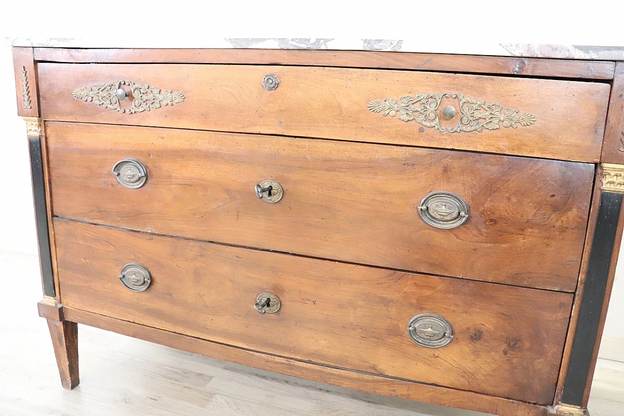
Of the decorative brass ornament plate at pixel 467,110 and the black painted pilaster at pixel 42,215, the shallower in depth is the decorative brass ornament plate.
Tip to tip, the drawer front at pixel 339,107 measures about one hundred centimetres.
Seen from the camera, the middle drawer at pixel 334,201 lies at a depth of one hundred twenty-one centimetres.
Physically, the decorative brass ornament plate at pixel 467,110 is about twenty-nine centimetres in length.
